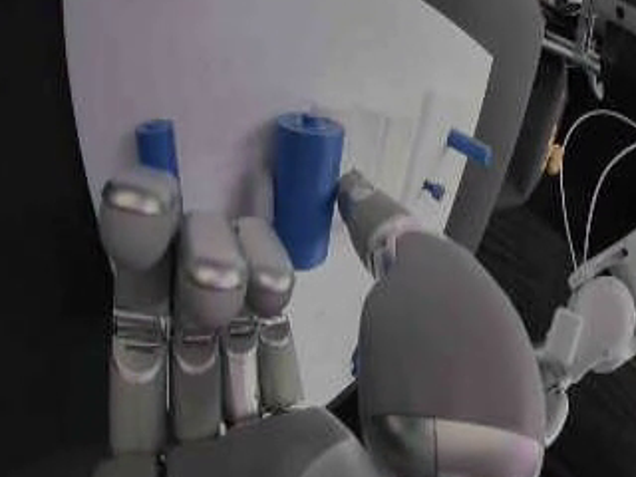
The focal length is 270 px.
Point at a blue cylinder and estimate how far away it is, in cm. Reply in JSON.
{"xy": [309, 148], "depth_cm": 10.5}
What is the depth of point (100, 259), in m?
0.10
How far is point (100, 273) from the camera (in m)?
0.10
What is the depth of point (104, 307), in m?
0.11
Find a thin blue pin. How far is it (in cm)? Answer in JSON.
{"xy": [460, 142], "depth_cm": 20.9}
